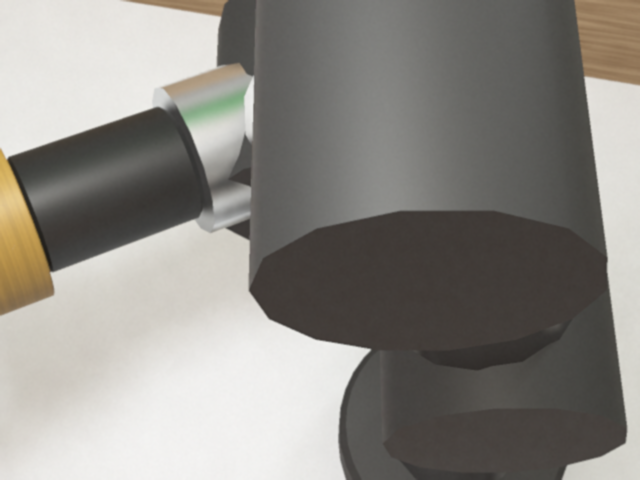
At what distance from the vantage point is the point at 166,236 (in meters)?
0.690

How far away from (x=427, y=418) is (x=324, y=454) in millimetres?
231

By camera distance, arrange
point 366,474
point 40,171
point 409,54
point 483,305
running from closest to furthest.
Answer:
point 409,54 → point 483,305 → point 40,171 → point 366,474

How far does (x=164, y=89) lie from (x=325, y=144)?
0.836ft

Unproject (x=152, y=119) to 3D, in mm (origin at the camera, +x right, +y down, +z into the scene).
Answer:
(-77, -56, 509)

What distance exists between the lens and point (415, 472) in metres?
0.579

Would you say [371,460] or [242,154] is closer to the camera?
[242,154]

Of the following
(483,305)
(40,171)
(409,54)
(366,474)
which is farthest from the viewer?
(366,474)

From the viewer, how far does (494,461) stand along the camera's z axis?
46.5cm

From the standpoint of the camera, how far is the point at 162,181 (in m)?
0.499

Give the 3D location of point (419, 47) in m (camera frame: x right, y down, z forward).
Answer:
(0.025, -0.048, 0.276)

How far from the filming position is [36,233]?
1.548ft

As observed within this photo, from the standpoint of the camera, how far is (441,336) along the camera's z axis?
0.331 m

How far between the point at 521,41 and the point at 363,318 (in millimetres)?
90

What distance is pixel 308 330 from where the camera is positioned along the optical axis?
1.068 ft

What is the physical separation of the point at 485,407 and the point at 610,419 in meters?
0.050

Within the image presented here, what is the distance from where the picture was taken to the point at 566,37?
0.301 m

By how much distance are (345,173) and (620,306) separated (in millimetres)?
443

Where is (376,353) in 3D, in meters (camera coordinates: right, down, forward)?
(0.032, 0.064, 0.619)

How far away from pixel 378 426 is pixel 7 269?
229 mm

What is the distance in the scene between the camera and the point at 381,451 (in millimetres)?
595

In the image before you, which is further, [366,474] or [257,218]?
[366,474]

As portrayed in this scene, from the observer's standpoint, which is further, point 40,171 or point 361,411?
point 361,411
